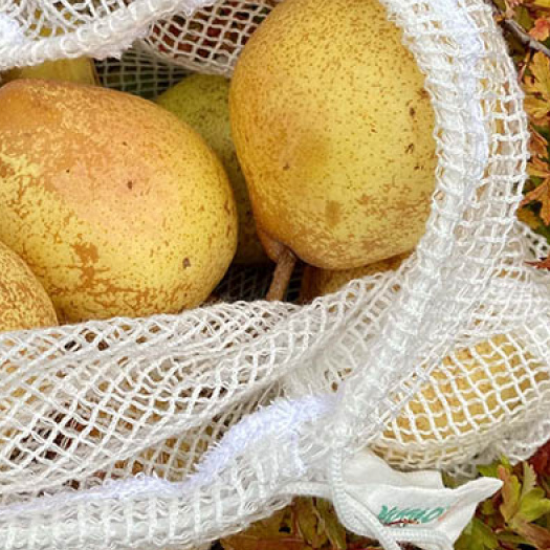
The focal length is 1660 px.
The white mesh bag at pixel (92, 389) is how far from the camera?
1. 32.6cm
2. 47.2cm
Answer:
2
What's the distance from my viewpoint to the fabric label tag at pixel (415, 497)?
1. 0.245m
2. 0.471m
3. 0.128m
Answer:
2
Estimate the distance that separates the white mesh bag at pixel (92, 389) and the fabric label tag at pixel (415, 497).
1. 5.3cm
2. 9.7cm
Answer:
2
